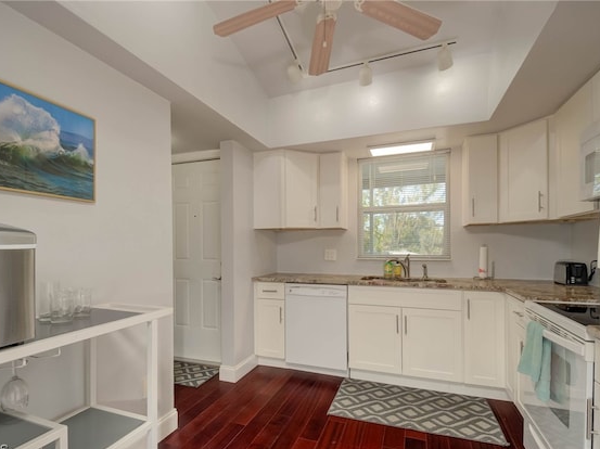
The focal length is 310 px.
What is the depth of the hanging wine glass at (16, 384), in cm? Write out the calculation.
Edges: (22, 358), (16, 411)
Physical span ≈ 19.3 cm
Span in pixels = sqrt((22 - 16)^2 + (411 - 358)^2) = 53 px
Depth = focal length * physical span / span in pixels = 310 * 19.3 / 53 = 112.9 cm
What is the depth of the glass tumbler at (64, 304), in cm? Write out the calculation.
Edges: (62, 289), (62, 323)
Physical span ≈ 13.9 cm
Span in pixels = 323 - 289 = 34 px
Depth = focal length * physical span / span in pixels = 310 * 13.9 / 34 = 126.7 cm
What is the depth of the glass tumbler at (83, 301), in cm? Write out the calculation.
Edges: (83, 288), (81, 316)
Physical span ≈ 12.3 cm
Span in pixels = sqrt((83 - 81)^2 + (316 - 288)^2) = 28 px
Depth = focal length * physical span / span in pixels = 310 * 12.3 / 28 = 136.2 cm
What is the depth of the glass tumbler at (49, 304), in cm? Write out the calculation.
Edges: (51, 281), (46, 321)
Physical span ≈ 17.4 cm
Span in pixels = sqrt((51 - 46)^2 + (321 - 281)^2) = 40 px
Depth = focal length * physical span / span in pixels = 310 * 17.4 / 40 = 134.8 cm
